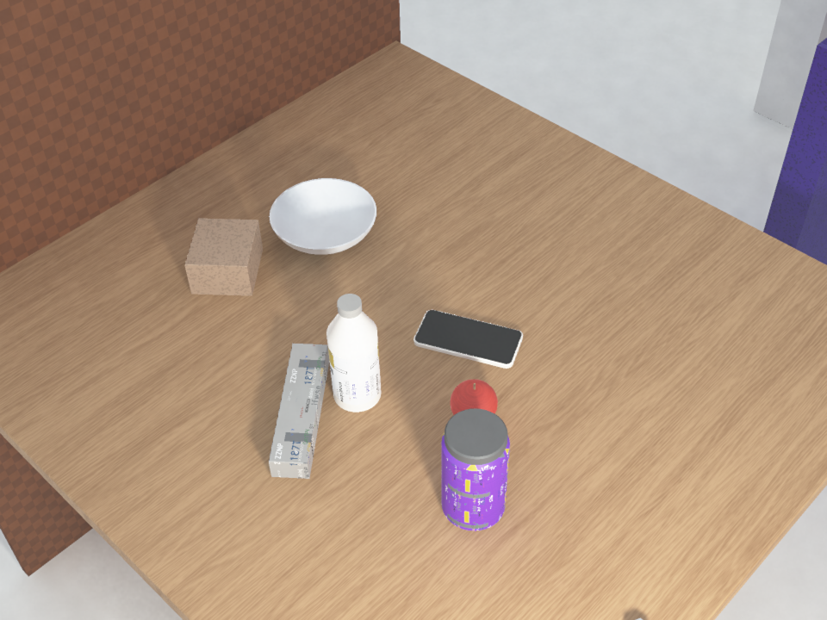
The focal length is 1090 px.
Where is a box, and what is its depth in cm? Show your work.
Position in the image: (224, 257)
Endpoints: (222, 295), (224, 219)
Size in pixels = sqrt((224 - 222)^2 + (295 - 219)^2) = 76 px
Real size: about 11.5 cm
Depth = focal length * real size / size in pixels = 1090 * 11.5 / 76 = 164.9 cm
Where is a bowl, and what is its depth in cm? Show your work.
Position in the image: (323, 215)
Endpoints: (270, 216), (375, 216)
Size in pixels = 375 - 270 = 105 px
Real size: about 16.0 cm
Depth = focal length * real size / size in pixels = 1090 * 16.0 / 105 = 166.1 cm
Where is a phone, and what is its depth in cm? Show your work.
Position in the image: (469, 338)
Endpoints: (420, 326), (518, 350)
Size in pixels = sqrt((518 - 420)^2 + (350 - 326)^2) = 101 px
Real size: about 14.2 cm
Depth = focal length * real size / size in pixels = 1090 * 14.2 / 101 = 153.2 cm
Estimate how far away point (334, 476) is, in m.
1.368
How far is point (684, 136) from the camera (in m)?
2.927
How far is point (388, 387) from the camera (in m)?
1.465
